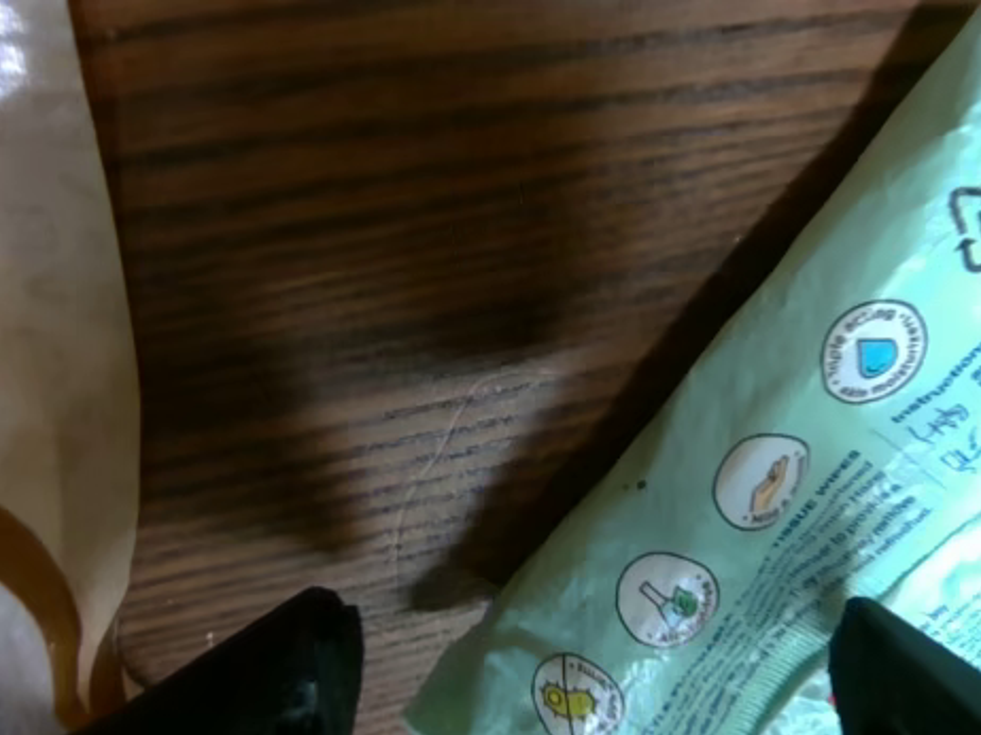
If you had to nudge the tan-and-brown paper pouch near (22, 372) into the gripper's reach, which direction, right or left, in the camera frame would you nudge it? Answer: right
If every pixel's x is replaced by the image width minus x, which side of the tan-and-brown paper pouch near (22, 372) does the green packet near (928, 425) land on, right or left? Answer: left
